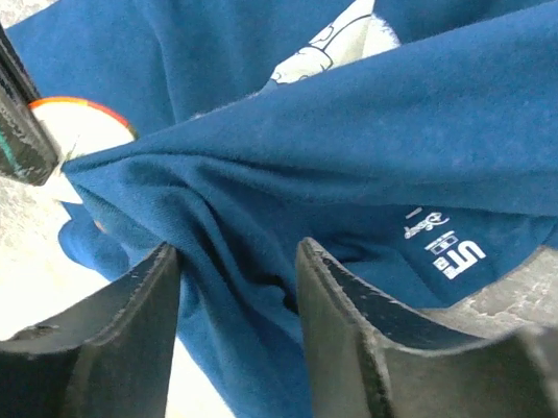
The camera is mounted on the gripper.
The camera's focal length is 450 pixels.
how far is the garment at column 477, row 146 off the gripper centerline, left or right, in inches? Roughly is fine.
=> 3 in right
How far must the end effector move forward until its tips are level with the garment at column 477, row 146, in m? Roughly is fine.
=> about 0.03 m
